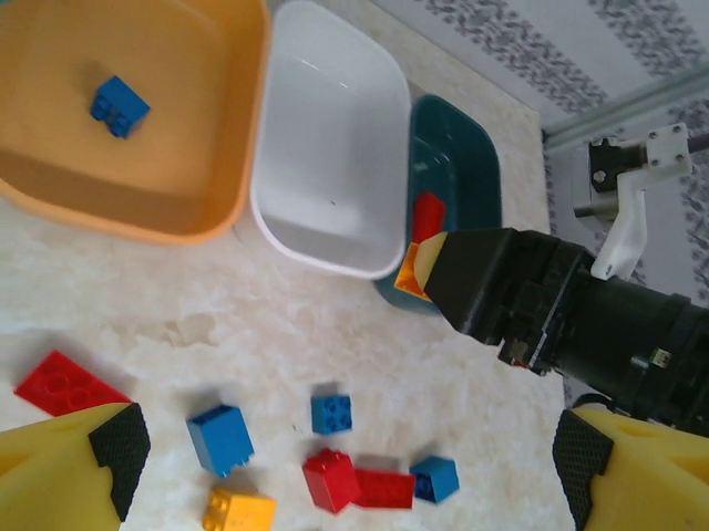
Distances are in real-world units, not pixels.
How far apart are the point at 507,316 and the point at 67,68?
347 mm

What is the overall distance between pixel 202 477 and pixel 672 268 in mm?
709

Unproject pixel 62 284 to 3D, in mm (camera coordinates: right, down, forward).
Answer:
(-195, 11, 295)

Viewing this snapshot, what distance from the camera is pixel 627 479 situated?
0.071m

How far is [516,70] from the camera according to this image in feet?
2.211

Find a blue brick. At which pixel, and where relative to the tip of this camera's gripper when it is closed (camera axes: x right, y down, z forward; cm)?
(119, 106), offset (-16.1, -14.9, 21.0)

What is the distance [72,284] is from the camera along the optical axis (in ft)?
0.980

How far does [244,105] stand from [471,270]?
23.4 cm

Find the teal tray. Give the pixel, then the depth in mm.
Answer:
[471,166], 564 mm

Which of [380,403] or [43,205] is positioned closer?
[43,205]

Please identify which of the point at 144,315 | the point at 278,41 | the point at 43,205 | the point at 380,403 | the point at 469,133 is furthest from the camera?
the point at 469,133

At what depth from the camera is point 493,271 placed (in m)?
0.220

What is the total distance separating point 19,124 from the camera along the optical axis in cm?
29.1

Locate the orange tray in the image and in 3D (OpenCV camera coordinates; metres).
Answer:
[199, 166], at (-0.124, -0.086, 0.365)

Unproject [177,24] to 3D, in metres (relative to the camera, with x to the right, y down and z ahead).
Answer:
(-0.147, -0.212, 0.373)

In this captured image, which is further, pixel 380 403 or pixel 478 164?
pixel 478 164

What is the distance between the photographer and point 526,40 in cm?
61.1

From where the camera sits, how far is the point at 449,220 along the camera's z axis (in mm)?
565

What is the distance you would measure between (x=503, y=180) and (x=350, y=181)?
1.034ft

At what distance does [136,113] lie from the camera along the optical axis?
311mm

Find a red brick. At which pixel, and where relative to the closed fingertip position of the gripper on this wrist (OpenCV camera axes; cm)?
(429, 212), offset (9.4, -10.0, 41.2)
